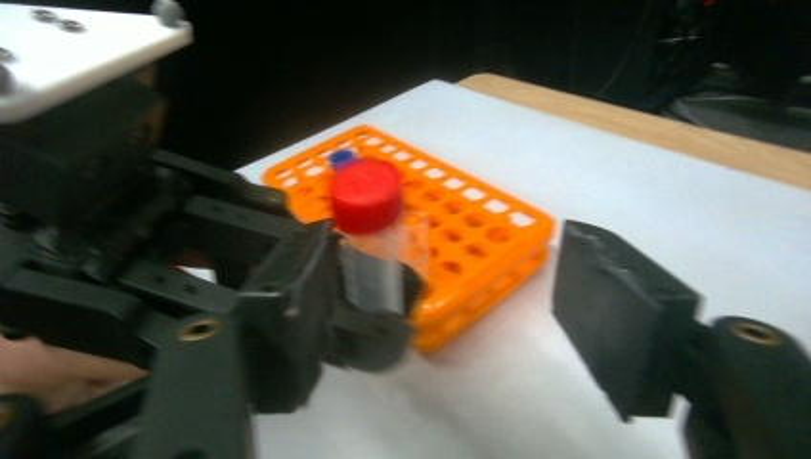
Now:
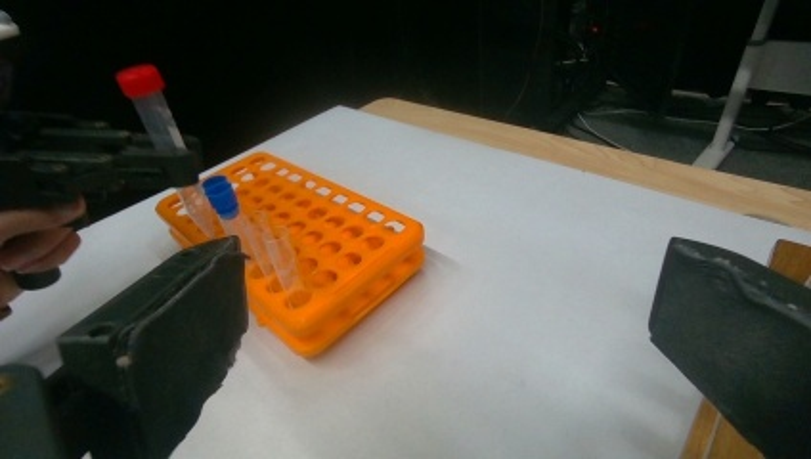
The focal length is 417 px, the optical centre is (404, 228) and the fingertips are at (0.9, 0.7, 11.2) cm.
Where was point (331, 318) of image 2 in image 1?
[456, 313]
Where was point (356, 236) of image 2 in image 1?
[478, 226]
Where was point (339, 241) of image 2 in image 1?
[459, 230]
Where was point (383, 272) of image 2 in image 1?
[511, 269]
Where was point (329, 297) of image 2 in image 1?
[456, 291]
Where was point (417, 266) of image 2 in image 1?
[541, 264]
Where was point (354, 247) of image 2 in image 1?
[477, 238]
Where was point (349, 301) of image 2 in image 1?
[474, 296]
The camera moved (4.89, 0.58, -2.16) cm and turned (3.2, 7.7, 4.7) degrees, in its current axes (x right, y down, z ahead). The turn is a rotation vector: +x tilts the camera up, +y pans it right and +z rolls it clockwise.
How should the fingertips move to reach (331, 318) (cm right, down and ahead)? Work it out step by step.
Same point in image 1: (456, 313)
Lens distortion: small
Without the rotation = (456, 313) rotated by (-3.2, -7.7, -4.7) degrees = (408, 334)
Parallax in x = 408 − 331 = 77 px
Pixels from centre = 408 − 404 = 4 px
Depth = (focal length × move right − pixels from centre × move ahead) / parallax = (417 × 4.89 − 4 × (-2.16)) / 77 = (2039.13 − (-8.64)) / 77 = 2047.77 / 77 = 26.6 cm
Right of the camera = (x − centre x) × depth / focal length = (331 − 404) × 26.6 / 417 = -4.7 cm
Down from the camera = (y − centre y) × depth / focal length = (318 − 228) × 26.6 / 417 = 5.7 cm
From the fingertips = (right, down, depth) − fingertips = (-4.7, 5.7, 26.6) − (0.9, 0.7, 11.2) = (-5.6, 5.0, 15.4) cm
Would the fingertips close on that exact spot? no
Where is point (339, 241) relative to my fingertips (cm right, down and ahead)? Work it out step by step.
Same point in image 1: (459, 230)
Lens distortion: small
Without the rotation = (459, 230) rotated by (-3.2, -7.7, -4.7) degrees = (404, 251)
Parallax in x = 404 − 339 = 65 px
Pixels from centre = 404 − 404 = 0 px
Depth = (focal length × move right − pixels from centre × move ahead) / parallax = (417 × 4.89 − 0 × (-2.16)) / 65 = (2039.13 − 0) / 65 = 2039.13 / 65 = 31.4 cm
Right of the camera = (x − centre x) × depth / focal length = (339 − 404) × 31.4 / 417 = -4.9 cm
Down from the camera = (y − centre y) × depth / focal length = (241 − 228) × 31.4 / 417 = 1.0 cm
From the fingertips = (right, down, depth) − fingertips = (-4.9, 1.0, 31.4) − (0.9, 0.7, 11.2) = (-5.8, 0.3, 20.2) cm
Would the fingertips close on that exact spot? no
